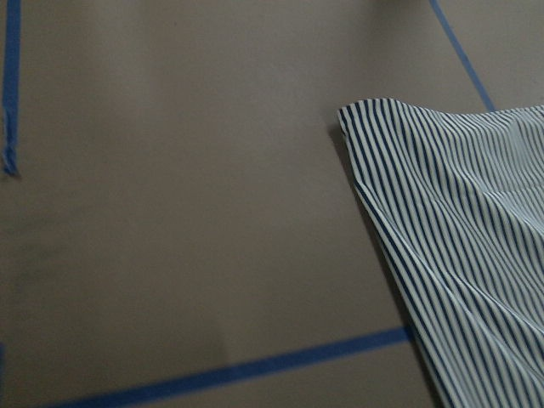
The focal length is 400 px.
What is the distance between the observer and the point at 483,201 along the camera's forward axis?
31.5 cm

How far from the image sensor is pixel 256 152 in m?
0.30

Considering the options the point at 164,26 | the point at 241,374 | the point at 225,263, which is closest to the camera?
the point at 241,374

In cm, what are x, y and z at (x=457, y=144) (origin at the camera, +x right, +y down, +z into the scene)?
(15.8, -5.3, 33.7)

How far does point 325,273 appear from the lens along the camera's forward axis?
10.45 inches

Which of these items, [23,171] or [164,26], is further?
[164,26]

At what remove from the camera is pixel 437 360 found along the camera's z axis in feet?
0.82

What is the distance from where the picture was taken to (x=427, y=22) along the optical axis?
0.41 m

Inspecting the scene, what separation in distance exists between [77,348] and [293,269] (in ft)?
0.44

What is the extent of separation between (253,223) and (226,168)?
0.155 ft

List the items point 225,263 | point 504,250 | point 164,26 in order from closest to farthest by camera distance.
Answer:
point 225,263 < point 504,250 < point 164,26

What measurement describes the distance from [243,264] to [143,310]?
0.219 ft

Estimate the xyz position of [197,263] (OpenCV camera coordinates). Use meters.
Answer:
(-0.048, 0.037, 0.252)

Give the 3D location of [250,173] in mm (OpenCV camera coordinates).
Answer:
(-16, -24, 289)

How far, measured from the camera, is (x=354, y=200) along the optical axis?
0.970 ft

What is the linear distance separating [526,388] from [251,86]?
29.3 centimetres

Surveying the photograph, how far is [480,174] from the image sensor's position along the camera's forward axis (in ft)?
1.08

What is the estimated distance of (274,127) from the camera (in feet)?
1.02

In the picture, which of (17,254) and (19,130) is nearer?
(17,254)

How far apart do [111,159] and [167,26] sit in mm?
140

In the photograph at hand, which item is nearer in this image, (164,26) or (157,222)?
(157,222)

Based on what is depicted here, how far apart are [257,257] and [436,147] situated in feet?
0.59

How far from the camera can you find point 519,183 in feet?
1.10
